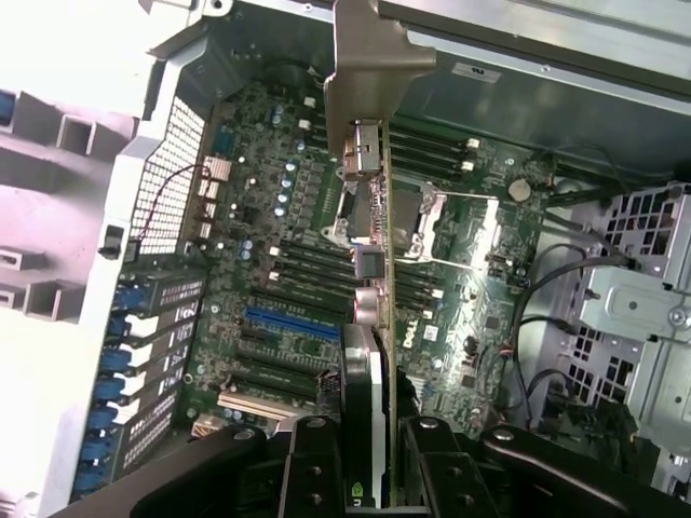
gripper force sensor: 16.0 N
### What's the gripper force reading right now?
The gripper force sensor reads 16.0 N.

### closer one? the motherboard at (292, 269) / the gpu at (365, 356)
Between the motherboard at (292, 269) and the gpu at (365, 356), the one that comes first in depth is the gpu.

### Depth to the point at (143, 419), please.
In this image, the depth of the point at (143, 419) is roughly 318 millimeters.

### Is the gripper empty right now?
No, it's holding a card between its fingers.

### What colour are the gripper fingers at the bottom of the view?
The gripper fingers are black.

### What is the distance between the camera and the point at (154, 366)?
The distance from the camera to the point at (154, 366) is 319 millimeters.

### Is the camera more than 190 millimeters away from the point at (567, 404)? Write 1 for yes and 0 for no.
1

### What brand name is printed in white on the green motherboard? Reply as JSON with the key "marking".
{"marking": "DELL"}

